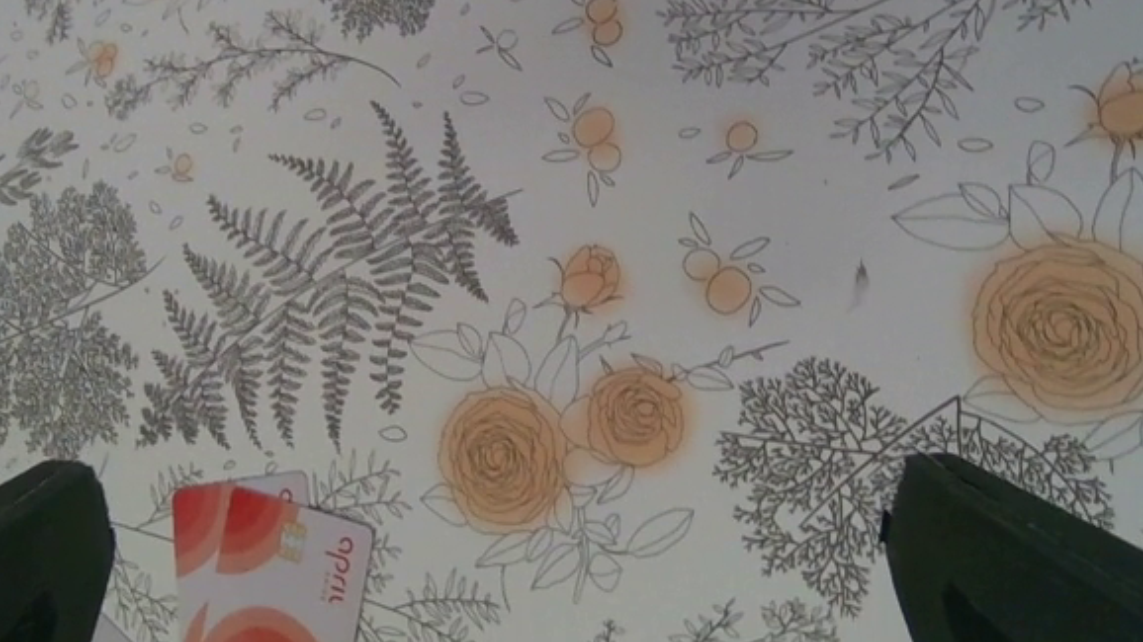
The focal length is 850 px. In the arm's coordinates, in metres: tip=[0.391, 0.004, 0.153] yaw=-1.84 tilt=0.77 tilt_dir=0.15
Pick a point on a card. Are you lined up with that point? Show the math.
Card: pixel (279, 599)
Where the gripper would land, going straight down: (715, 450)
Error right in the image ~ -0.134 m
Error up in the image ~ -0.046 m
Image right, in the arm's axes = (cos(yaw), sin(yaw)) = (cos(-1.84), sin(-1.84)) = (-0.266, -0.964)
Image up, in the arm's axes = (-sin(yaw), cos(yaw)) = (0.964, -0.266)
Move = error right * image right + error up * image up = -0.134 * (-0.266, -0.964) + (-0.046) * (0.964, -0.266) = (-0.009, 0.141) m
Target = tip + move = (0.391, 0.004) + (-0.009, 0.141) = (0.382, 0.145) m
Length of the move = sqrt((-0.009)**2 + 0.141**2) = 0.141 m
Lined up (within 0.02 m)? 0.141 >= 0.02, so no
